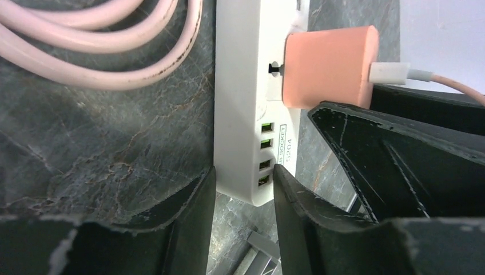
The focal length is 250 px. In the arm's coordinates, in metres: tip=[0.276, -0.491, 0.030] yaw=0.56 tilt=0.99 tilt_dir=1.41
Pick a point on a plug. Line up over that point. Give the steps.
Plug: pixel (329, 66)
Where the gripper would land: (243, 169)
Error right in the picture ≈ 0.020 m
Error up in the picture ≈ 0.058 m
Picture right, in the arm's axes = (cos(yaw), sin(yaw)) = (cos(0.56), sin(0.56)) = (0.847, 0.531)
Picture up, in the arm's axes = (-sin(yaw), cos(yaw)) = (-0.531, 0.847)
Move = error right × picture right + error up × picture up = 0.020 × (0.847, 0.531) + 0.058 × (-0.531, 0.847) = (-0.014, 0.060) m
New position = tip + move = (0.276, -0.491) + (-0.014, 0.060) = (0.262, -0.431) m
Distance to move = √((-0.014)² + 0.060²) = 0.062 m
Lined up before moving (within 0.02 m)? 0.062 ≥ 0.02, so no
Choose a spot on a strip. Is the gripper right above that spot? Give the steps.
Strip: pixel (246, 86)
Where the gripper would land: (243, 169)
Error right in the picture ≈ -0.004 m
Error up in the picture ≈ 0.048 m
Picture right, in the arm's axes = (cos(yaw), sin(yaw)) = (cos(0.56), sin(0.56)) = (0.847, 0.531)
Picture up, in the arm's axes = (-sin(yaw), cos(yaw)) = (-0.531, 0.847)
Move = error right × picture right + error up × picture up = -0.004 × (0.847, 0.531) + 0.048 × (-0.531, 0.847) = (-0.029, 0.039) m
New position = tip + move = (0.276, -0.491) + (-0.029, 0.039) = (0.247, -0.452) m
Distance to move = √((-0.029)² + 0.039²) = 0.049 m
Lined up (within 0.02 m)? 0.049 ≥ 0.02, so no
